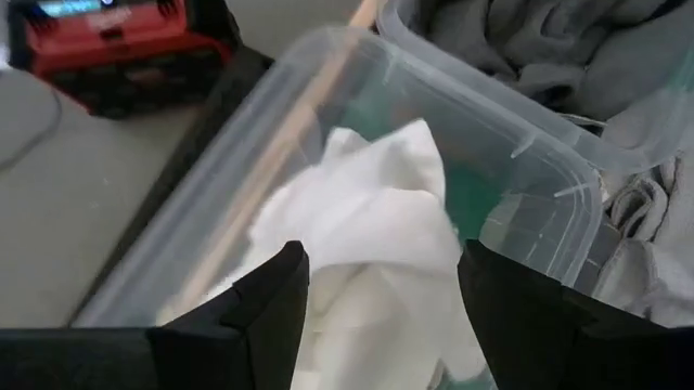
Input: The cloth at x=646, y=276: lateral and vertical shift needed to align the TCP (cm)? Round it.
Output: 23 cm to the right, 10 cm down.
Input: Quick check: fingertips to the cloth at x=646, y=276, along the approach axis, how far (cm)? Round it.
Output: 15 cm.
